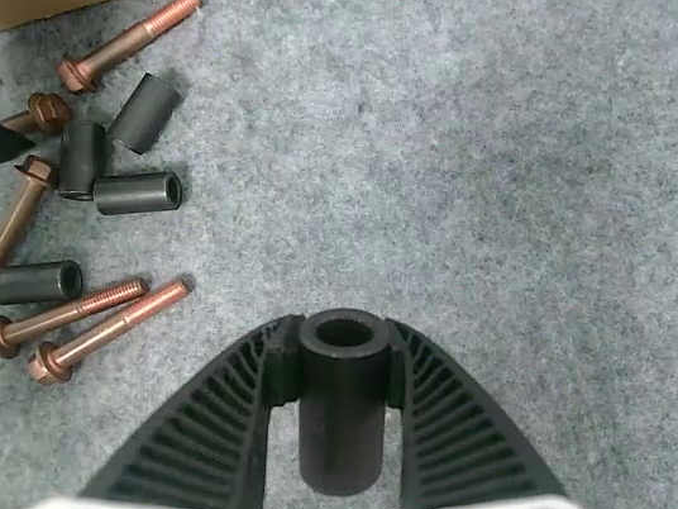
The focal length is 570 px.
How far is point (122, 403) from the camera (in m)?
0.259
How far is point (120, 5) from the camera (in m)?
0.281
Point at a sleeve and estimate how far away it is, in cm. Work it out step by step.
Position in the image: (340, 419)
Edge pixels: (349, 309), (349, 495)
Size in the image = 495 − 309 = 186 px
Physical size ≈ 4.2 cm
Distance from the camera = focal length × physical size / size in the image = 570 × 4.2 / 186 = 12.9 cm
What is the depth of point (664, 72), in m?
0.253
